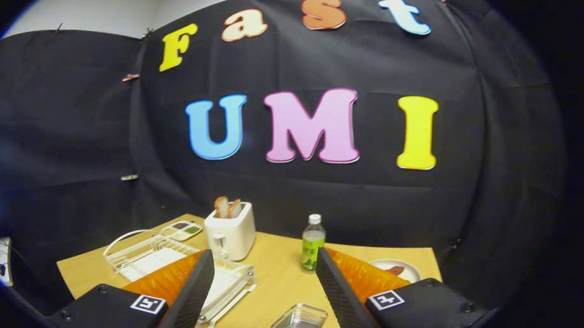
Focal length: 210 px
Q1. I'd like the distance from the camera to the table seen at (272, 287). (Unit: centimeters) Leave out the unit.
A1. 46.3

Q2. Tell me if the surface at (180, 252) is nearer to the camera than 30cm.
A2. no

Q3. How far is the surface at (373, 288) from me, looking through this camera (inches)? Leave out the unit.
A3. 3.3

